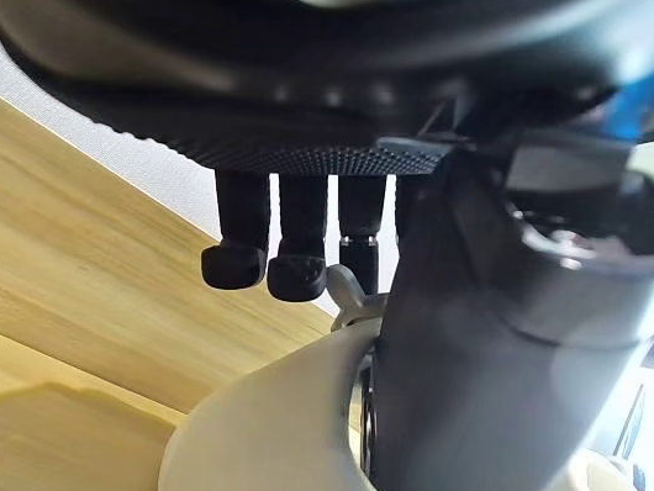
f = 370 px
How far is the point at (89, 100) from where the picture was taken, in inches? Just the number. 2.3
How far is the point at (394, 339) from where the picture was taken, in inches? Just the number. 2.6
How far is the point at (386, 168) from where the picture was taken, in inches? Just the number. 3.0
How far is the point at (327, 434) from where the picture was taken, in inches? Just the number. 3.0
How far is the point at (284, 378) from where the picture was taken, in inches? Just the number. 3.6
How far is the point at (101, 462) from where the picture was taken, in inches? Just the number. 4.4
